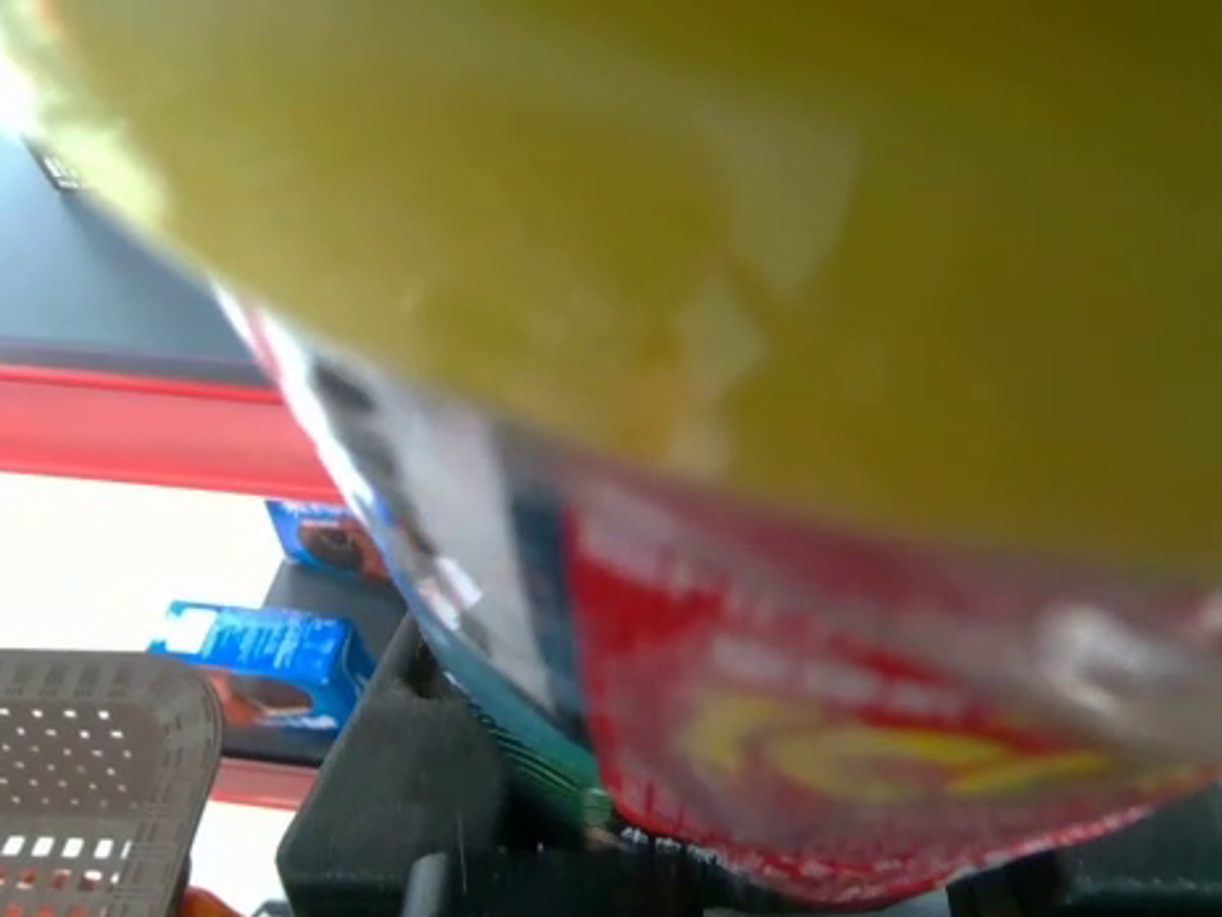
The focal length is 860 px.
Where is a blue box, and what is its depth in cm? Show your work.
Location: (285, 660)
Opposite edges: (255, 722), (264, 609)
Apparent size = sqrt((264 - 255)**2 + (722 - 609)**2) = 113 px
True size ~ 7.3 cm
Distance from the camera = focal length * true size / apparent size = 860 * 7.3 / 113 = 55.6 cm
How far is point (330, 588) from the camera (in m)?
0.644
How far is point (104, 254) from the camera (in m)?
0.308
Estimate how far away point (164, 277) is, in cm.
30.0
